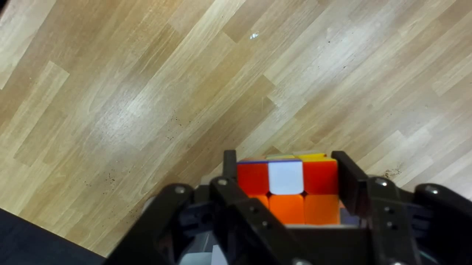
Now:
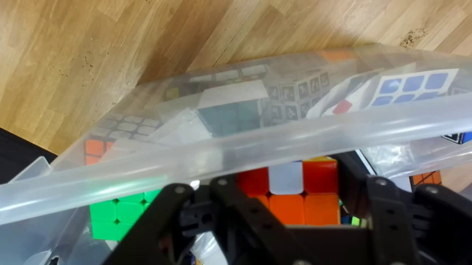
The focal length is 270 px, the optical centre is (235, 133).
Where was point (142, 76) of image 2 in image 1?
[156, 188]
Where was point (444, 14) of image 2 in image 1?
[416, 160]
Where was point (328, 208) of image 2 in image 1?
moved
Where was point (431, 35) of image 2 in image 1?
[404, 173]
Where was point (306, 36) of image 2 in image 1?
hidden
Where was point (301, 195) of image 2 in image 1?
moved
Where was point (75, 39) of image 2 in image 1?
[103, 160]
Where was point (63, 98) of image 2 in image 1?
[84, 201]
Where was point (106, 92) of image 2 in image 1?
[123, 199]
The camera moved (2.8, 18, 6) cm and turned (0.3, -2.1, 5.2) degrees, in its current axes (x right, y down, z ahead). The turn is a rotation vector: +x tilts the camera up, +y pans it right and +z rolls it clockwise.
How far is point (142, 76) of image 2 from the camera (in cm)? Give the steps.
In image 1: (156, 188)
Lens distortion: small
With the camera's turn undone = (156, 188) rotated by (-0.3, 2.1, -5.2) degrees = (172, 195)
Shift in y = 195 − 76 = 119 px
Pixels from centre = 195 − 133 = 62 px
Depth = (focal length × move down − pixels from centre × move ahead) / shift = (270 × 18 − 62 × 6) / 119 = (4860 − 372) / 119 = 4488 / 119 = 37.7 cm
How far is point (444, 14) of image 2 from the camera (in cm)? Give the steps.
In image 1: (416, 160)
Lens distortion: small
With the camera's turn undone = (416, 160) rotated by (-0.3, 2.1, -5.2) degrees = (433, 145)
Shift in y = 145 − 14 = 131 px
Pixels from centre = 145 − 133 = 12 px
Depth = (focal length × move down − pixels from centre × move ahead) / shift = (270 × 18 − 12 × 6) / 131 = (4860 − 72) / 131 = 4788 / 131 = 36.5 cm
